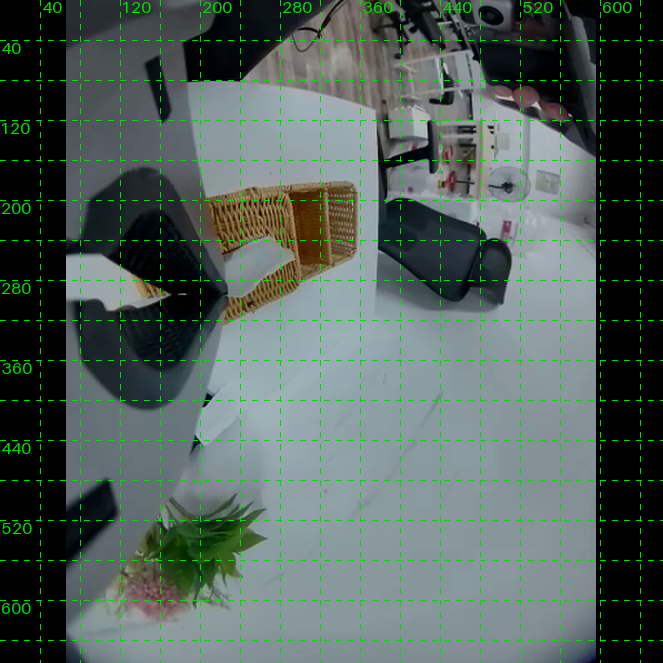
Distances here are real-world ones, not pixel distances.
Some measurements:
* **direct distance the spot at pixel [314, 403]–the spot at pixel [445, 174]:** 1.897 m
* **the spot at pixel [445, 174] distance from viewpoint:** 1.189 m
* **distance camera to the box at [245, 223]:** 0.169 m
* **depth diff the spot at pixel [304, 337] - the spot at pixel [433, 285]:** -0.190 m
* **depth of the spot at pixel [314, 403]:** 0.449 m
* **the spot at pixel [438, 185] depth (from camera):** 1.244 m
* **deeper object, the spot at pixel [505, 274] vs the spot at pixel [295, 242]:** the spot at pixel [505, 274]
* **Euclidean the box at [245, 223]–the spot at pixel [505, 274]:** 0.939 m
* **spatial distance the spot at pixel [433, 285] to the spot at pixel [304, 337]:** 0.501 m
